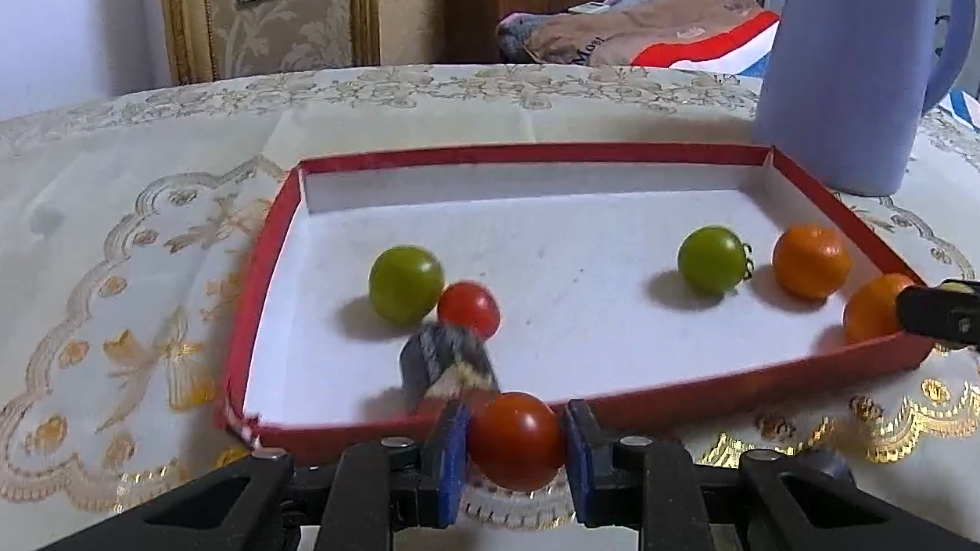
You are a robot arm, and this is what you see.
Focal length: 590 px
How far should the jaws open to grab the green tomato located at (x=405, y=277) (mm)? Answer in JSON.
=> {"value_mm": 32}
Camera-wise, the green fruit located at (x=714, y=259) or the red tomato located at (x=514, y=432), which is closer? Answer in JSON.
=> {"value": "red tomato"}
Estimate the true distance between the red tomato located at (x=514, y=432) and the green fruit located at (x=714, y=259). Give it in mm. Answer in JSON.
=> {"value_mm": 179}
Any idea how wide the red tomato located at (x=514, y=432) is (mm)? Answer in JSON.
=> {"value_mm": 22}
